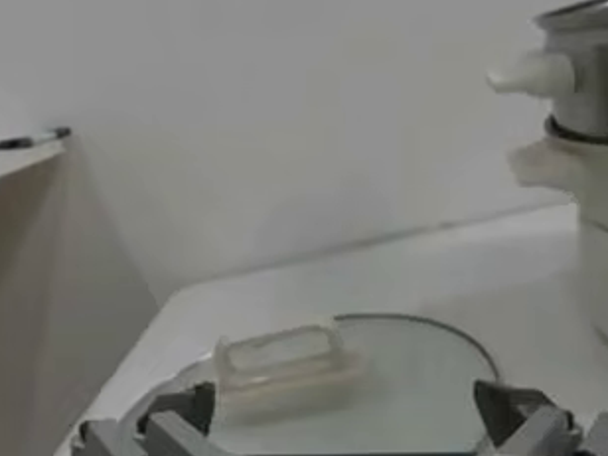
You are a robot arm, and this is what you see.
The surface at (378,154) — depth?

74.9 cm

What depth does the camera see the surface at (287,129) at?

75.0 cm

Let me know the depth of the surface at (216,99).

74.7 cm

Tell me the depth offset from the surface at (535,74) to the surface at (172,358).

22.4 cm

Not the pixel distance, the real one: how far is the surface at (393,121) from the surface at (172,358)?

35.5 cm

